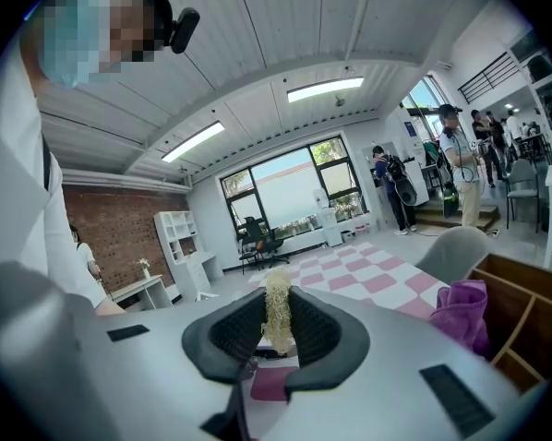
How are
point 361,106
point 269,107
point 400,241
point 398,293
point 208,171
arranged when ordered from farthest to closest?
point 208,171
point 361,106
point 269,107
point 400,241
point 398,293

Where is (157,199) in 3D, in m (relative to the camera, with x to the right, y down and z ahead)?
(-2.831, -0.485, 2.741)

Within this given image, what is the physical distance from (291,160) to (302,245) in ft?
7.281

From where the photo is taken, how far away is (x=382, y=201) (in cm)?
250.5

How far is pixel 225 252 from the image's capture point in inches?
143.11

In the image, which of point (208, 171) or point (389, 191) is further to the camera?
point (208, 171)

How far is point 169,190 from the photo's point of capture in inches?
118.25

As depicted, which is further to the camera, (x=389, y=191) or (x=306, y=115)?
(x=306, y=115)

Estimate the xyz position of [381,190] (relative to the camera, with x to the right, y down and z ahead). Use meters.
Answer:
(2.235, -0.632, 2.483)

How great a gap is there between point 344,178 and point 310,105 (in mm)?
1939

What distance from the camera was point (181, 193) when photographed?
3.523 meters

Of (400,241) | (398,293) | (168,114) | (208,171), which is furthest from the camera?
(208,171)

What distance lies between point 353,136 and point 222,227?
13.688 feet

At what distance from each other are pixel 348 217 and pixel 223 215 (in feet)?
10.585

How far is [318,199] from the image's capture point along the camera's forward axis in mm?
2936

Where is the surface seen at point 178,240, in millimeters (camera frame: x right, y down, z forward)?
(-2354, 484, 2981)

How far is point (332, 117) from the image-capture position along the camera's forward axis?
2781 mm

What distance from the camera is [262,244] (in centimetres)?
283.8

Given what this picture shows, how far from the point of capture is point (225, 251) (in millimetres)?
3636

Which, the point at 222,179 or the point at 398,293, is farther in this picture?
the point at 222,179

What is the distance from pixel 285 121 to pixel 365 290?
3250 mm

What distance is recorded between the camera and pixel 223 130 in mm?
2292

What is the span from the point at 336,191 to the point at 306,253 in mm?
1744
